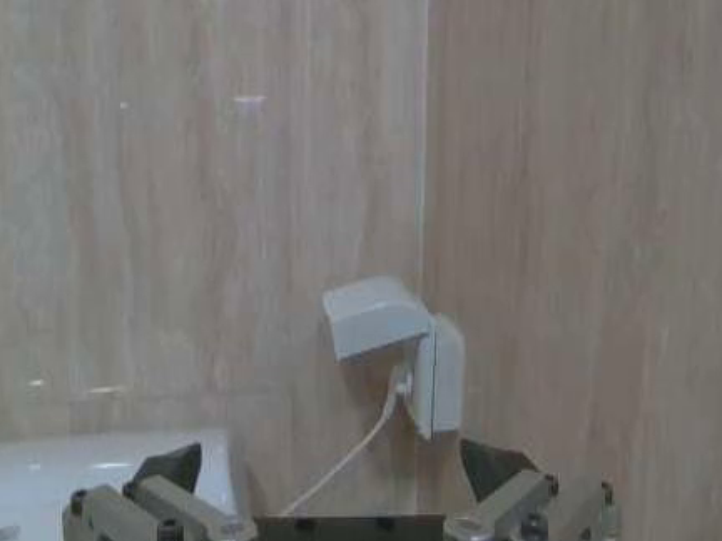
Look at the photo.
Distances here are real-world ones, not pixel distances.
Pixel <39, 434> lies at a distance from pixel <39, 339> of about 9.9 centimetres.
From the look of it, pixel <293, 211> is 72.2 centimetres from the camera.
Relative to the camera, pixel <283, 117> sits at a depth of 70.4 centimetres.
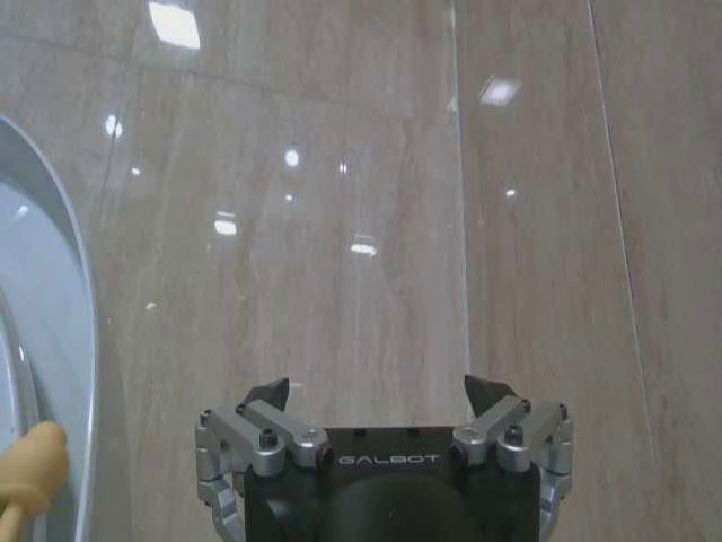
Pixel <458, 53> lies at a distance from pixel <406, 269> of about 30.9 centimetres.
From the look of it, pixel <441, 70> is 62.1 centimetres from the camera.
Relative to the camera, pixel <666, 115> sits at a depth of 27.5 centimetres.
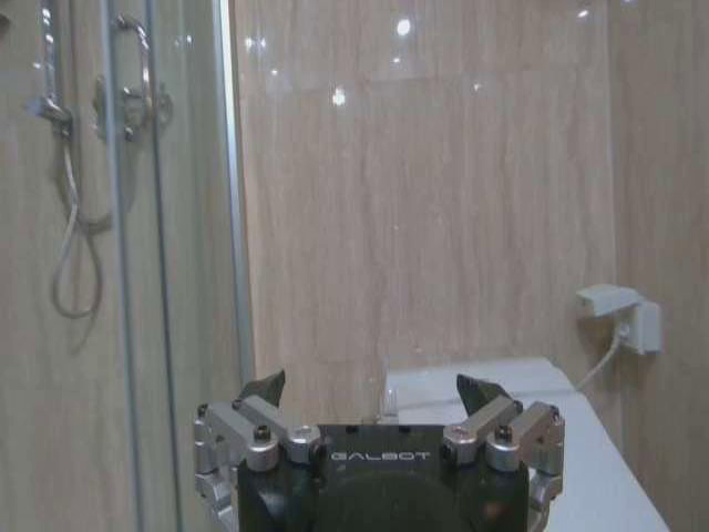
Pixel <260, 36> lies at a distance from pixel <388, 282> of about 67.3 centimetres.
From the look of it, pixel <358, 288> is 105.1 centimetres from the camera.
Relative to the camera, pixel <420, 60> sits at a depth of 105.2 centimetres.
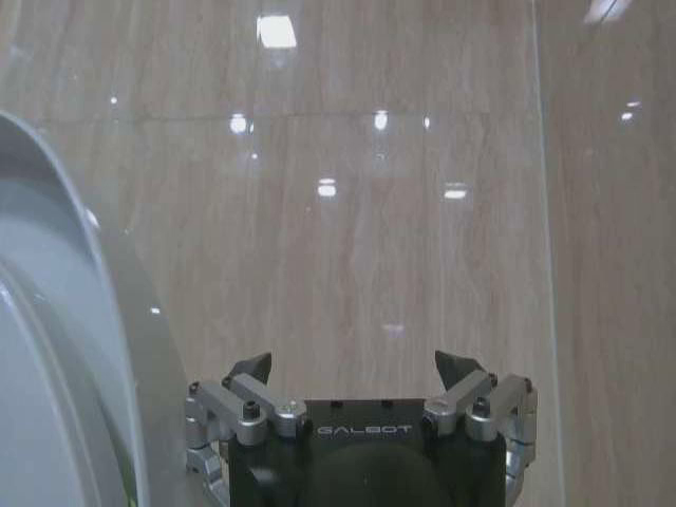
Pixel <125, 22> lies at a distance from pixel <659, 217> of about 91.0 centimetres.
From the look of it, pixel <649, 62> is 35.1 centimetres from the camera.
Relative to the camera, pixel <125, 22> sits at a depth of 70.9 centimetres.
